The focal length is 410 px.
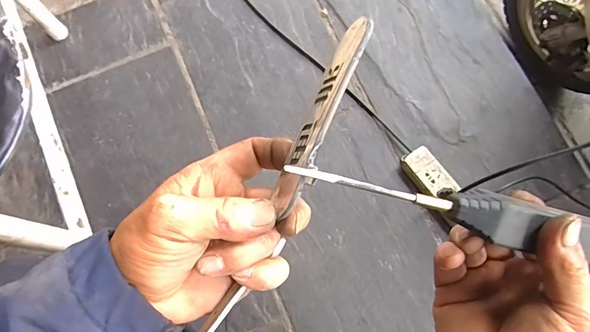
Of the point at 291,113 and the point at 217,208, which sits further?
the point at 291,113

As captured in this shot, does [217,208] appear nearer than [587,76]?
Yes

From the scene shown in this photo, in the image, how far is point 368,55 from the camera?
87.2cm

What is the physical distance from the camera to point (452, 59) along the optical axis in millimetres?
848

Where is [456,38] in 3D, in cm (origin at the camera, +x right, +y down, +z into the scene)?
(33.6, -26.0, 86.0)

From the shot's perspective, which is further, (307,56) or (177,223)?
(307,56)

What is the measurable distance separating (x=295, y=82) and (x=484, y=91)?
0.379m

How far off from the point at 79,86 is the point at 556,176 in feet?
3.162

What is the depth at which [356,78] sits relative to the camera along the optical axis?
861mm

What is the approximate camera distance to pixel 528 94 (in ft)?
2.688

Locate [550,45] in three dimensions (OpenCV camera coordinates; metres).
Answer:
(0.588, -0.274, 0.946)

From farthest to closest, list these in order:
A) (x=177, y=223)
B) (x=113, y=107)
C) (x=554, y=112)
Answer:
(x=554, y=112), (x=113, y=107), (x=177, y=223)

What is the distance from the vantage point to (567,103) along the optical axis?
110.4cm

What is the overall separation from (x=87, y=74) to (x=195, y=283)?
79.9 cm

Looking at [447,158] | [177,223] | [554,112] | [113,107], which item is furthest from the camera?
[554,112]

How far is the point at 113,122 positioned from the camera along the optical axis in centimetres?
84.4

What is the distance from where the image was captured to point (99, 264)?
22.1 cm

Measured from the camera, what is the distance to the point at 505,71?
84.1cm

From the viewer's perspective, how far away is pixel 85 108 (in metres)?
0.880

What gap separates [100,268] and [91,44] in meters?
0.829

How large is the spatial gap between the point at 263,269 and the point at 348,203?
54.9cm

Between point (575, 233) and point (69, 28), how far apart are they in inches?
40.14

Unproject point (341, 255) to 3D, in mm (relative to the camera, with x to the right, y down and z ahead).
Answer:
(87, 165, 739)
